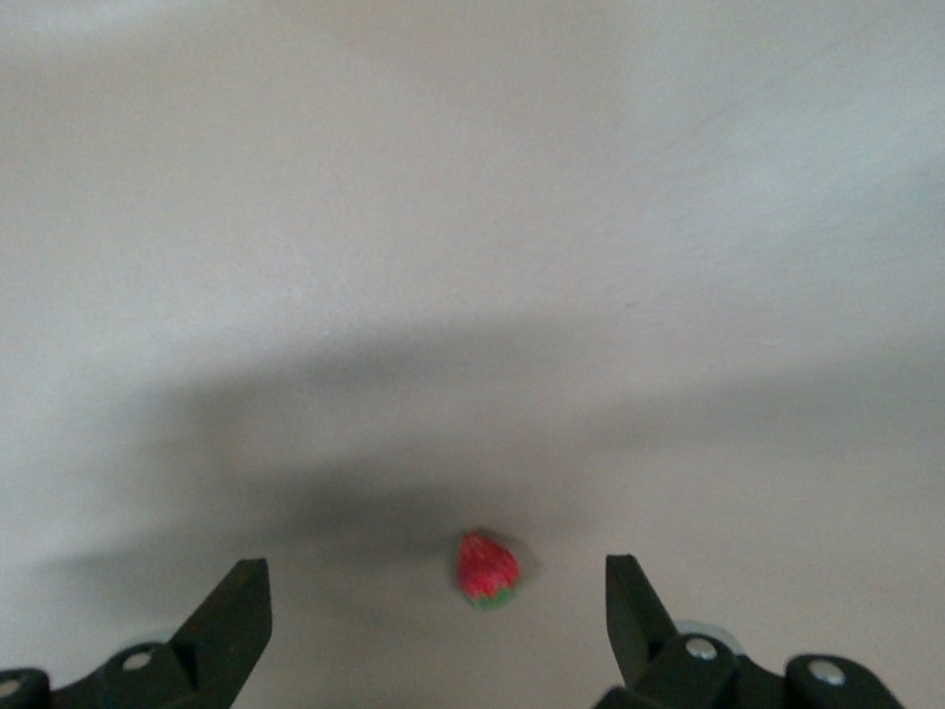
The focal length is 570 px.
1. Before I pick it up, is the red strawberry located at (488,567) wider than 2 inches? Return JSON.
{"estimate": false}
